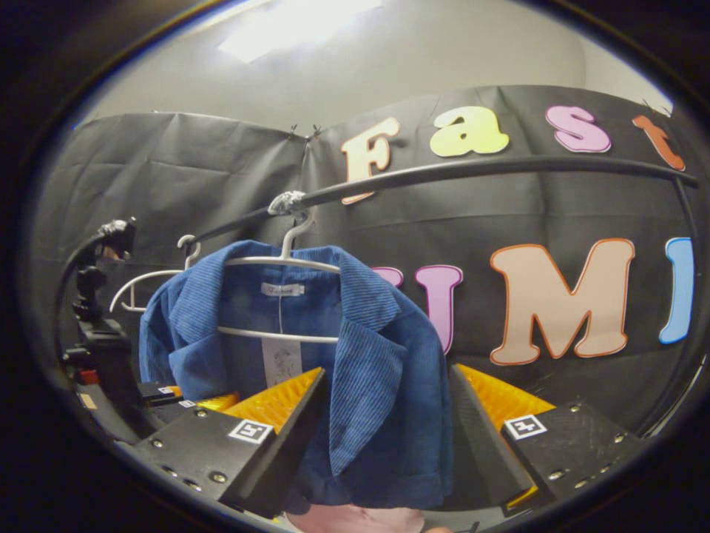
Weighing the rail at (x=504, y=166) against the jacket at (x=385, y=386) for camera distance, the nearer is the rail.
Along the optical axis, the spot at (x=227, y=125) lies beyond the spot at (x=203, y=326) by 0.551 m.
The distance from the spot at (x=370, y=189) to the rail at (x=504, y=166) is 0.132 m.
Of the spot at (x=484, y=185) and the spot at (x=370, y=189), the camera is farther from the spot at (x=484, y=185).
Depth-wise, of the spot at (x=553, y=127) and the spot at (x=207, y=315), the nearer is the spot at (x=207, y=315).
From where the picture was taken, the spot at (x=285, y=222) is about 0.871 m away.
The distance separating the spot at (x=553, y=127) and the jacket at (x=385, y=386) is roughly 0.821 m.
